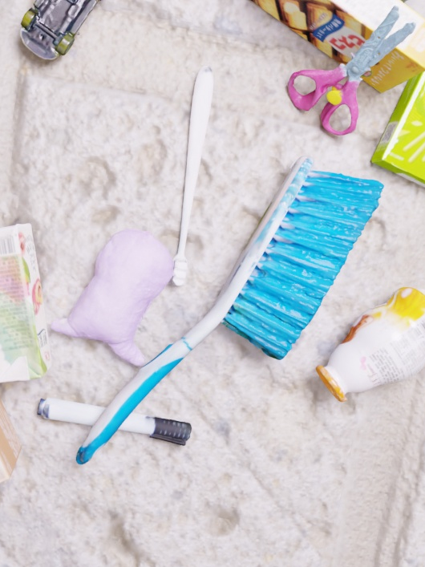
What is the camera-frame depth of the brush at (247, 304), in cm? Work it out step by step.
Edges: (311, 163), (77, 463)
Actual size across the view ≈ 30.7 cm
Size in pixels = sqrt((311 - 77)^2 + (463 - 163)^2) = 380 px
Focal length ≈ 740 px
Depth = focal length * actual size / size in pixels = 740 * 30.7 / 380 = 59.8 cm
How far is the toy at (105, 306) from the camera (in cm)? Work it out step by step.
Edges: (145, 232), (98, 341)
Actual size across the view ≈ 9.6 cm
Size in pixels = sqrt((145 - 98)^2 + (341 - 232)^2) = 119 px
Depth = focal length * actual size / size in pixels = 740 * 9.6 / 119 = 59.7 cm
